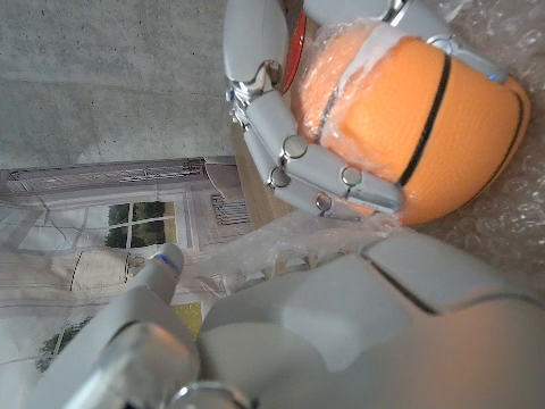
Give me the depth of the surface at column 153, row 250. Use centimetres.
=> About 64.2 centimetres.
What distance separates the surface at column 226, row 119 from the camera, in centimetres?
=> About 100.5 centimetres.
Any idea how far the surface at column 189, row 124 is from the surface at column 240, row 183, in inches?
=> About 12.3 inches.
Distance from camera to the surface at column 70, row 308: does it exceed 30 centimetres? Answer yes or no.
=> Yes.
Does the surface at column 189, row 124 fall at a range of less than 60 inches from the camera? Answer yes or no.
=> Yes.
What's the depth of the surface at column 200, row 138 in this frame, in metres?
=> About 1.016 metres.
